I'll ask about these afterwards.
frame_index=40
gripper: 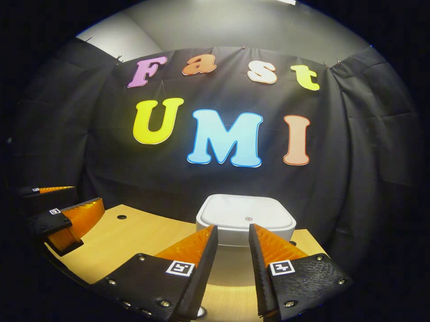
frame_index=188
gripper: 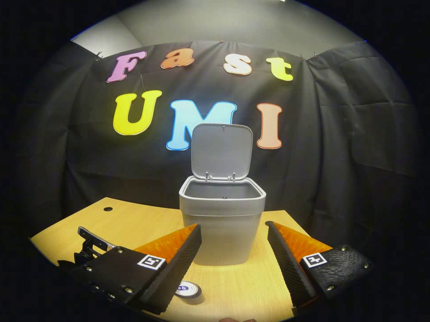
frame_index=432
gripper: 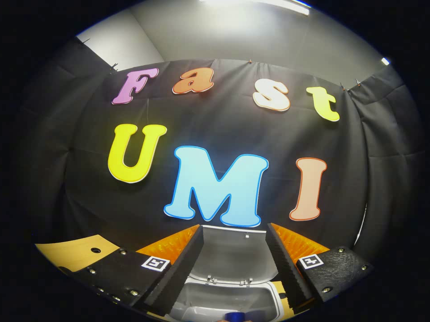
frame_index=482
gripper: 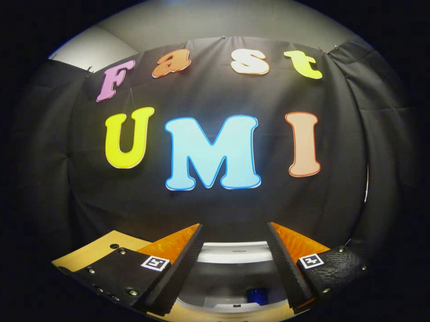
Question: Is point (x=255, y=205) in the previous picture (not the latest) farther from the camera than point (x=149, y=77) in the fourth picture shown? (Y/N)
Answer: N.

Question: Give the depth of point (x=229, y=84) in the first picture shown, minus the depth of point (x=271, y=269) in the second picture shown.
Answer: 0.401 m.

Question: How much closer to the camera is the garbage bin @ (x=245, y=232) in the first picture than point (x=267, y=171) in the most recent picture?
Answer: 0.295 m.

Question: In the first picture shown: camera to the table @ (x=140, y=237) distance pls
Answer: 0.437 m.

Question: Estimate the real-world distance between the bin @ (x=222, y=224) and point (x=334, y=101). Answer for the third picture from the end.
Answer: 1.022 m.

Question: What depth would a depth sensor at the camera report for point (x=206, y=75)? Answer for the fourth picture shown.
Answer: 0.527 m.

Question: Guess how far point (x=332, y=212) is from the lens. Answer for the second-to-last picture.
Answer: 0.426 m.

